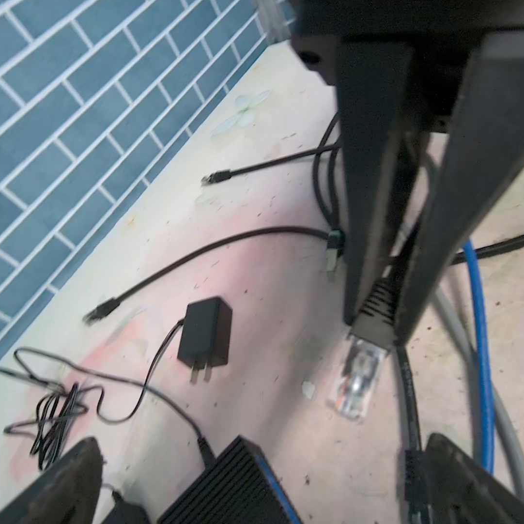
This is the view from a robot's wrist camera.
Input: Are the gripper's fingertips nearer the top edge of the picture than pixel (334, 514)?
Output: yes
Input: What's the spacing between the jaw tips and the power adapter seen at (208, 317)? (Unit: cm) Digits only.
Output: 18.0
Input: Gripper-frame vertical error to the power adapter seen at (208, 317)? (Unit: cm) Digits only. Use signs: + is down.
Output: 7.2
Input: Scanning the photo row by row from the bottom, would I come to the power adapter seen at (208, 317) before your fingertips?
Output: no
